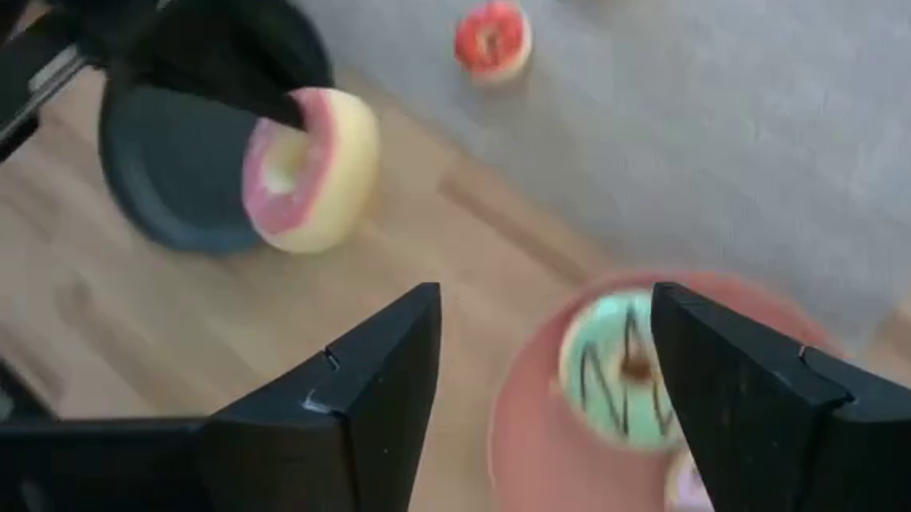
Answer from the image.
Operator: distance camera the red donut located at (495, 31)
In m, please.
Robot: Approx. 0.317 m.
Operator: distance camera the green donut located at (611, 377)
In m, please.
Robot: Approx. 0.264 m.
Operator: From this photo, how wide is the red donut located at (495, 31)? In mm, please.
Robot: Approx. 47 mm.
